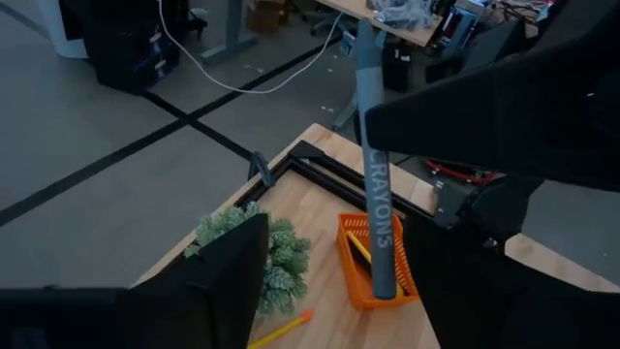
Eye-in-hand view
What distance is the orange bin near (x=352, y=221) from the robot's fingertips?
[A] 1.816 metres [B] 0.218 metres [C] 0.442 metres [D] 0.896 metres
C
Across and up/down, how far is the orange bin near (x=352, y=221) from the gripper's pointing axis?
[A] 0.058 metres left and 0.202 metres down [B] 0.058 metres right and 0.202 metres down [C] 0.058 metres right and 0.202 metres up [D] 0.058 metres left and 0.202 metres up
B
